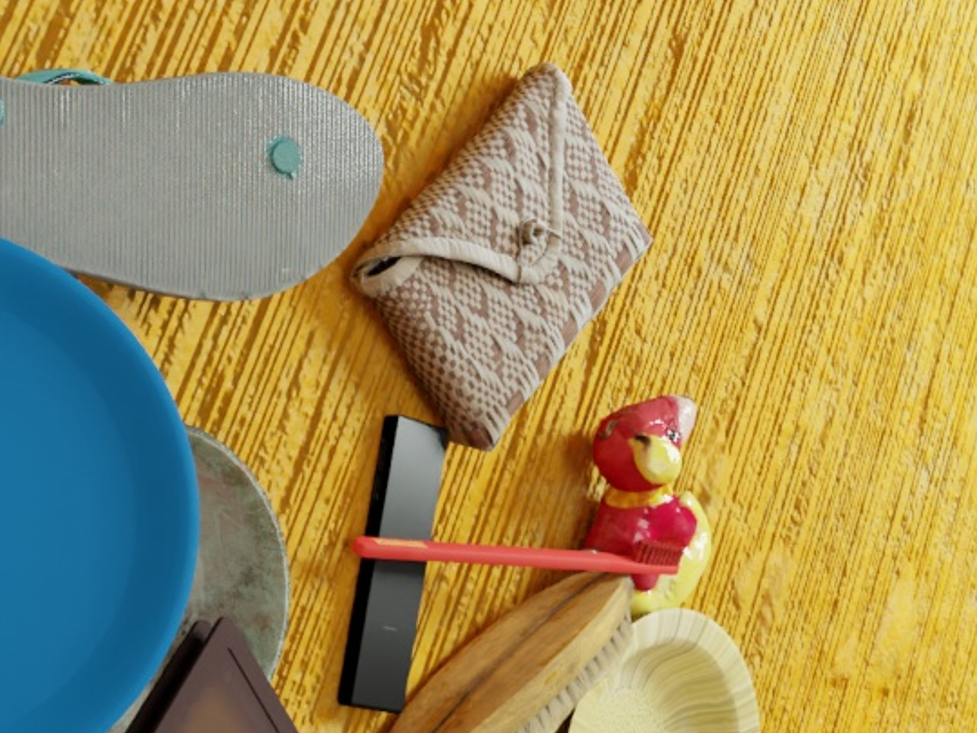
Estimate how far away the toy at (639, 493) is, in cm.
95.2
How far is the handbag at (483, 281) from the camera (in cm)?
87.4
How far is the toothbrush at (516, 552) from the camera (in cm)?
87.1
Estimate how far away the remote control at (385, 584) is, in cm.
84.7
